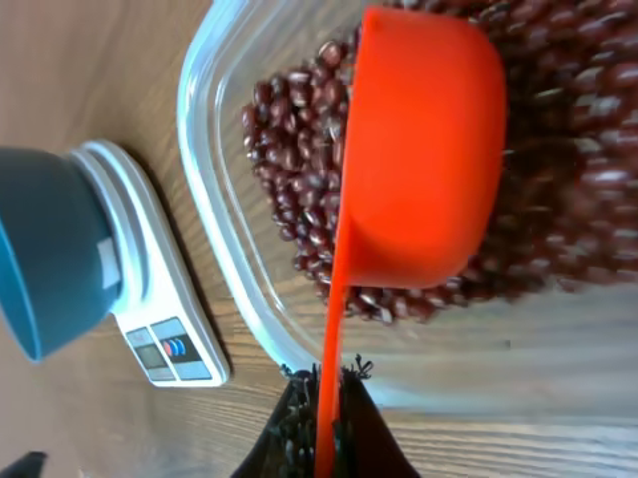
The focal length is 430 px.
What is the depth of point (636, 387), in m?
0.140
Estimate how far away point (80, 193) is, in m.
0.298
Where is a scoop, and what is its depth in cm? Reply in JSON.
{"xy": [427, 105], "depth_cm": 8.8}
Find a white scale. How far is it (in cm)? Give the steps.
Pixel: (161, 319)
Opposite edges: (86, 142), (190, 387)
Size in pixels = √((190 - 86)² + (387 - 142)²) = 266 px
Real size ≈ 21.5 cm
Distance = focal length × real size / size in pixels = 430 × 21.5 / 266 = 34.8 cm
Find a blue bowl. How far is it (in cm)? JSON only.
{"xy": [35, 217], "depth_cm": 26.6}
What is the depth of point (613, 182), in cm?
10.3
